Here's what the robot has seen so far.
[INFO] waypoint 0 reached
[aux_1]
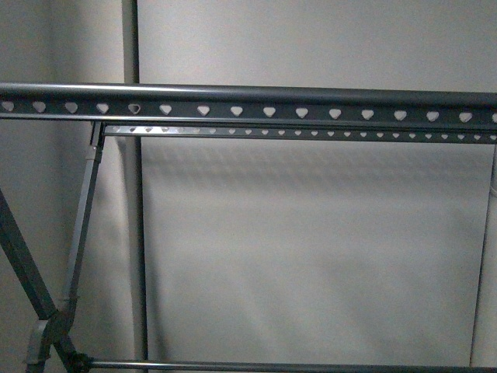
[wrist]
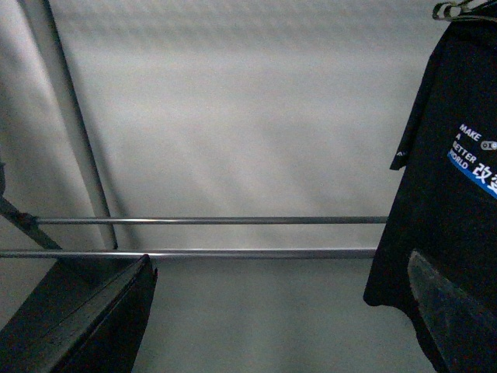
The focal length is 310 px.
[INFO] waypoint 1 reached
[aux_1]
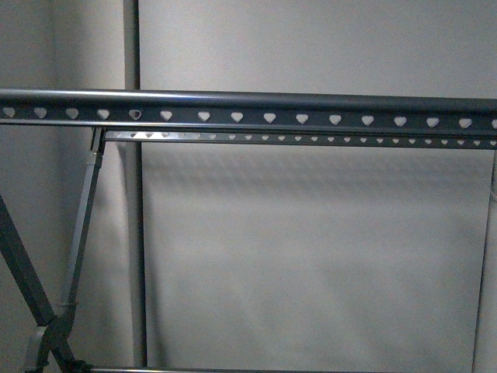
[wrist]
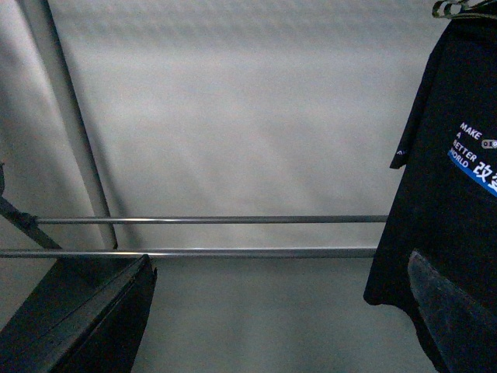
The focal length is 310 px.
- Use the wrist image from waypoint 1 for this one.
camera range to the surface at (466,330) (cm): 7.6
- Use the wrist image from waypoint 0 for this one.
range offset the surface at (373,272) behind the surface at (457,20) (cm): 30.1
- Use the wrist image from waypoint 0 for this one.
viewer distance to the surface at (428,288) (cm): 8.9
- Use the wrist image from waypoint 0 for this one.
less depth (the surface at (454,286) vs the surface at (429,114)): surface at (454,286)
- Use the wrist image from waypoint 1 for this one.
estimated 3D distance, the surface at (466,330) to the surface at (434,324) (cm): 1.2
